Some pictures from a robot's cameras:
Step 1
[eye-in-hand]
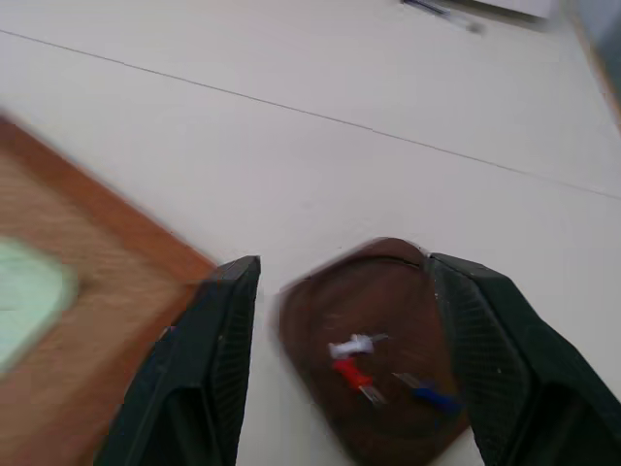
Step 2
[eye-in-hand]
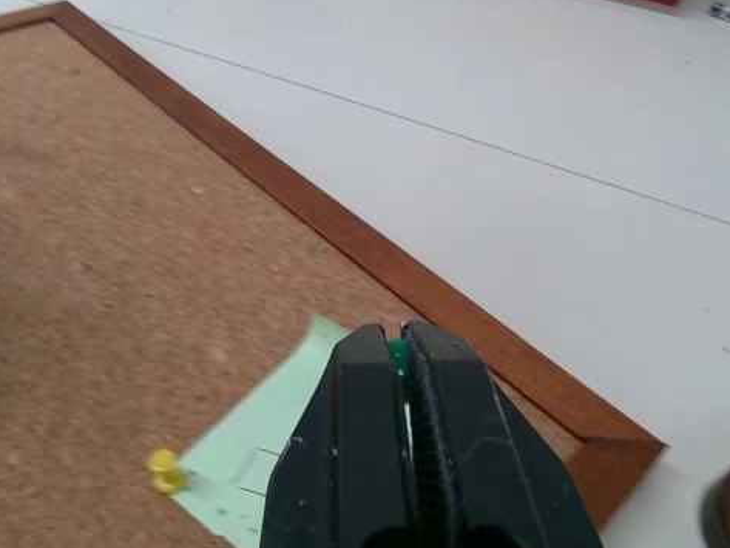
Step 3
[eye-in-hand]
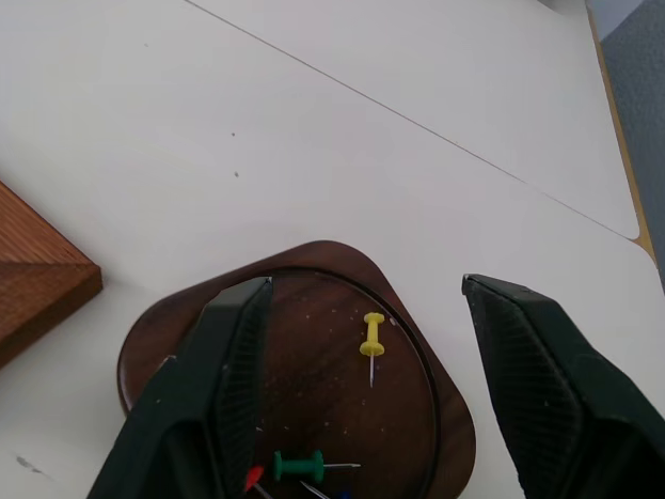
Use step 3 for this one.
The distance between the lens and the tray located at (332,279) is 146 mm.
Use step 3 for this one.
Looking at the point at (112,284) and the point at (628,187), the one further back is the point at (628,187).
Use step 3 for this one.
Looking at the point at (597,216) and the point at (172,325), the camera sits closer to the point at (172,325).
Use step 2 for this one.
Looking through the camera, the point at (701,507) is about 177 mm away.
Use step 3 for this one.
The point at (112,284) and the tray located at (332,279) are 70 mm apart.
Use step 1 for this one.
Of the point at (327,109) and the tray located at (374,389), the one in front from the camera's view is the tray located at (374,389).
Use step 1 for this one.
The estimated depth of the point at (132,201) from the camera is 201 mm.
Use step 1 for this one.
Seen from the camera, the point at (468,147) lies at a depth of 281 mm.
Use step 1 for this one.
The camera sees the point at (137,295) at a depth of 165 mm.
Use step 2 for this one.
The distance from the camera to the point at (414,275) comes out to 225 mm.
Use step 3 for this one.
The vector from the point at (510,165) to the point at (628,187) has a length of 118 mm.
